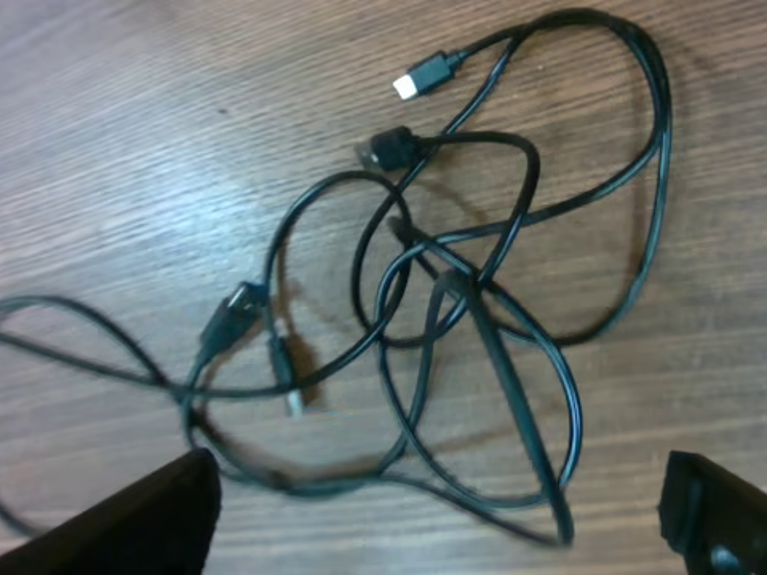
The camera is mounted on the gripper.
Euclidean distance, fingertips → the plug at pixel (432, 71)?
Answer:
5.9 inches.
